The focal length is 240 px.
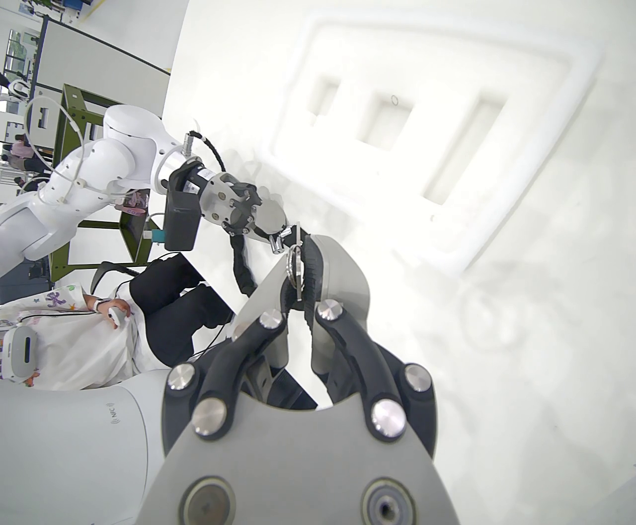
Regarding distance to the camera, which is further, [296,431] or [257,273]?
[257,273]

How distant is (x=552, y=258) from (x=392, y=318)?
166 millimetres

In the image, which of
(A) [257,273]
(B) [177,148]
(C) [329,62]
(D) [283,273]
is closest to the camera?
(D) [283,273]

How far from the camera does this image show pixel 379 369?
6.8 centimetres

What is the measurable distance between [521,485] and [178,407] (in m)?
0.351

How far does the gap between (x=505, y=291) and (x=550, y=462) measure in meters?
0.174

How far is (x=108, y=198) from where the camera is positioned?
352 mm

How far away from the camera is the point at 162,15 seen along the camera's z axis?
2.206 m

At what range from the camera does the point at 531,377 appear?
207 mm

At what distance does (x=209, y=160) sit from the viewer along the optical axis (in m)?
0.505

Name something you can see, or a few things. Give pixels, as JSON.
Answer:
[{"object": "ring", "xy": [295, 266]}]

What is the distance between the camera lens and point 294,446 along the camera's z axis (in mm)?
54

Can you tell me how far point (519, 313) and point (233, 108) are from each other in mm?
537

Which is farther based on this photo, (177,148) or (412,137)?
(177,148)

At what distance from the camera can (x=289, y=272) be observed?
10.6 centimetres

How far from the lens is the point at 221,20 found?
0.463m

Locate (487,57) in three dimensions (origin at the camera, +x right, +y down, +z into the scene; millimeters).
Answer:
(154, -170, 189)

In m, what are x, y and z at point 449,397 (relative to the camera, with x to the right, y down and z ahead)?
(0.154, 0.162, 0.252)
